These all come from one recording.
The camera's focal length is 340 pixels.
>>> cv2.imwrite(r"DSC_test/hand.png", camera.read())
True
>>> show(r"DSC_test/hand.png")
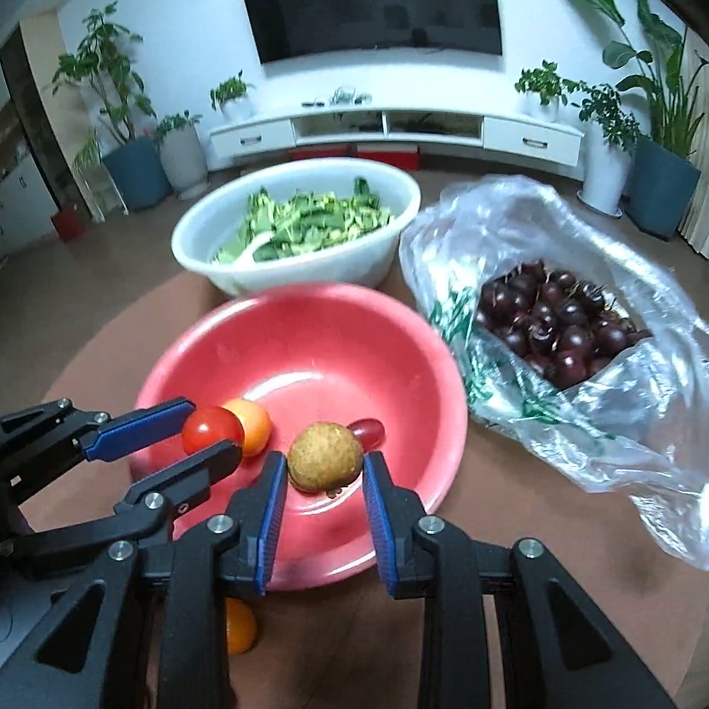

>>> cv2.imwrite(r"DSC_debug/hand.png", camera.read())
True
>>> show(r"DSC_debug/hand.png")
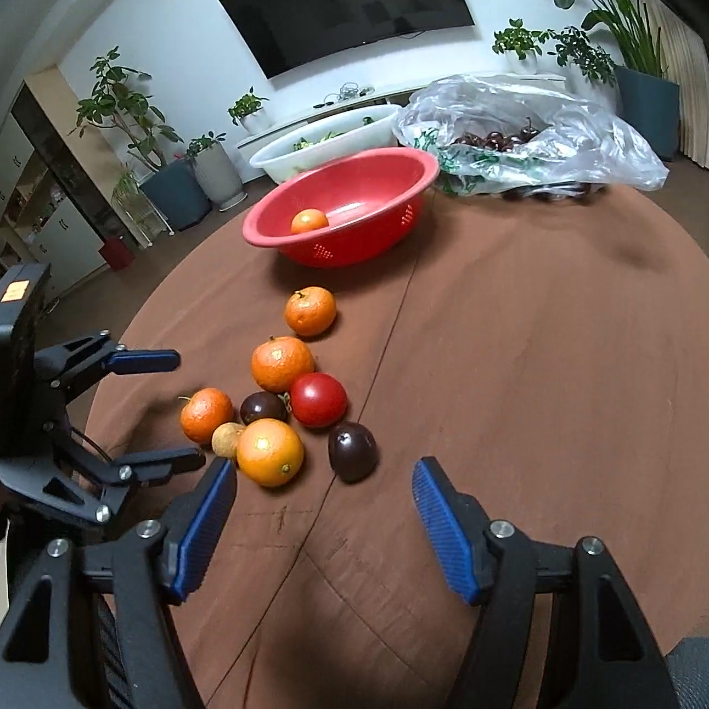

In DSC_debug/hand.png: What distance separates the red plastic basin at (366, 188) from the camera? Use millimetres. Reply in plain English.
Relative to the camera, the red plastic basin at (366, 188) sits at a depth of 336mm.

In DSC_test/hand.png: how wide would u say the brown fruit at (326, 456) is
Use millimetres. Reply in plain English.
The brown fruit at (326, 456) is approximately 28mm in width.

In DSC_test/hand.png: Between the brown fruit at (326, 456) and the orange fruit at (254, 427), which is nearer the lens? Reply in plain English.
Of the two, the orange fruit at (254, 427) and the brown fruit at (326, 456), the one nearest the camera is the brown fruit.

